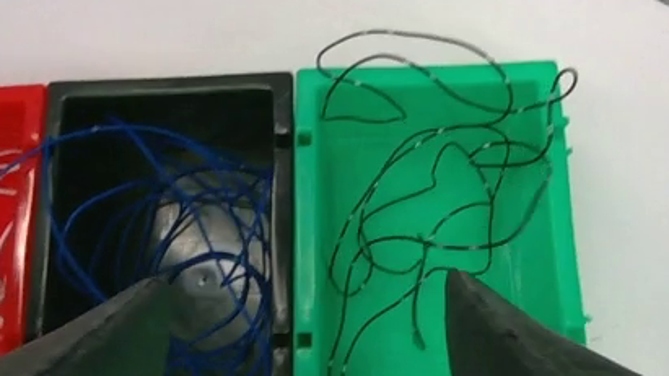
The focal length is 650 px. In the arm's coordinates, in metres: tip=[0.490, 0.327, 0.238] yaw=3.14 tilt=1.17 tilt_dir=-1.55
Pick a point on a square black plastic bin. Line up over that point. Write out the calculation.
Square black plastic bin: pixel (240, 114)
Where the gripper would land: (347, 351)
Error right in the picture ≈ -0.047 m
Error up in the picture ≈ 0.111 m
Picture right, in the arm's axes = (cos(yaw), sin(yaw)) = (cos(3.14), sin(3.14)) = (-1.000, 0.002)
Picture up, in the arm's axes = (-sin(yaw), cos(yaw)) = (-0.002, -1.000)
Move = error right × picture right + error up × picture up = -0.047 × (-1.000, 0.002) + 0.111 × (-0.002, -1.000) = (0.047, -0.111) m
New position = tip + move = (0.490, 0.327) + (0.047, -0.111) = (0.537, 0.216) m
Distance to move = √(0.047² + (-0.111)²) = 0.121 m
Lined up before the move (within 0.02 m)? 0.121 ≥ 0.02, so no
